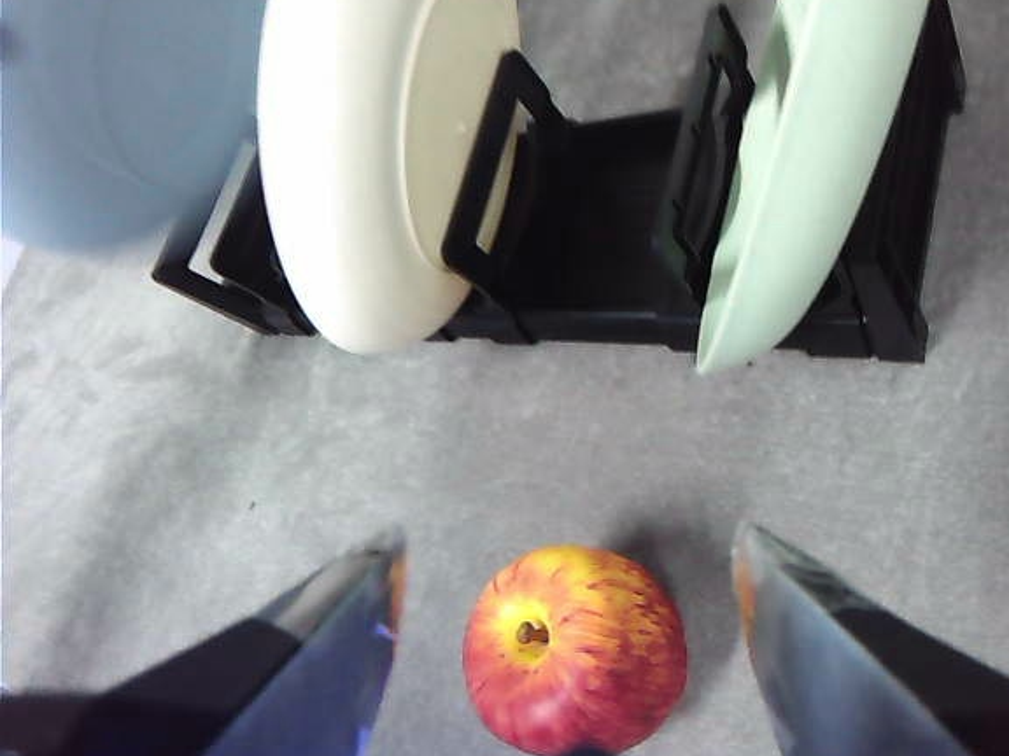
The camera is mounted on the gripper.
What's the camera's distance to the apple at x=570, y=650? 24.7 centimetres.
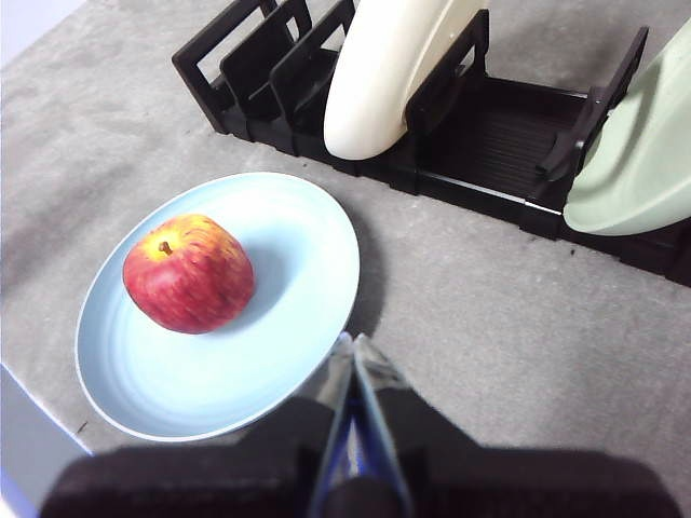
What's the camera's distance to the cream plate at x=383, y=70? 23.8 centimetres.
